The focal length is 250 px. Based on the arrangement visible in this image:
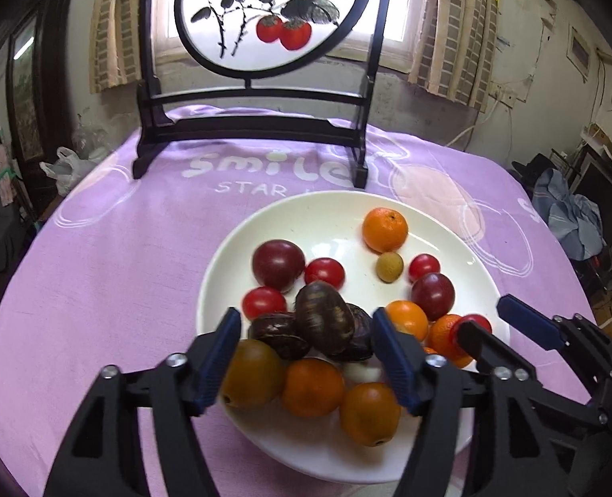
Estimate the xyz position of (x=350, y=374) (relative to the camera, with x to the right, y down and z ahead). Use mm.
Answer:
(31, 88, 153)

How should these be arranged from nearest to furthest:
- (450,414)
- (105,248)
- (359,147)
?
(450,414)
(105,248)
(359,147)

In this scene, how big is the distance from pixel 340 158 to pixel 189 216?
24.0 cm

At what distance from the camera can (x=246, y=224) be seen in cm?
20.4

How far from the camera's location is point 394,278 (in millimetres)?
202

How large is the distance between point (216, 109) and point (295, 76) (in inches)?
20.12

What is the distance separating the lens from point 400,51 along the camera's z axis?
2.139 feet

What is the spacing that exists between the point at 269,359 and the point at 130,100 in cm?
122.6

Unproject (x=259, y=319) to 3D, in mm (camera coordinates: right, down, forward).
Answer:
(-28, 42, 140)

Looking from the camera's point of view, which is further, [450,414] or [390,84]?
[390,84]

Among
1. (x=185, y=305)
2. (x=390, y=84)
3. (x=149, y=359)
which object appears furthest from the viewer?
(x=390, y=84)

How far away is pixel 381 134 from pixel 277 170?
25.4cm

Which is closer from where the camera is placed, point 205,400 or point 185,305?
point 205,400

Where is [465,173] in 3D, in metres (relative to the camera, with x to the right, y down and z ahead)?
(0.299, -0.142, 0.376)

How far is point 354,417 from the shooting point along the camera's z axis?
0.356 ft

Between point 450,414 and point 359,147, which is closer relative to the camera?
point 450,414

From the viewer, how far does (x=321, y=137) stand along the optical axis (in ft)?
1.117

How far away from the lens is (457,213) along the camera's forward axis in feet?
0.970

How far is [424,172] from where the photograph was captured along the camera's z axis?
35.3cm

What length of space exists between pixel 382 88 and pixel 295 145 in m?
0.683

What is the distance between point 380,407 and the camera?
0.108 m

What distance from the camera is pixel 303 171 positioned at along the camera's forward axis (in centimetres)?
32.1

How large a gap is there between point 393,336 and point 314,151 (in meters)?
0.331
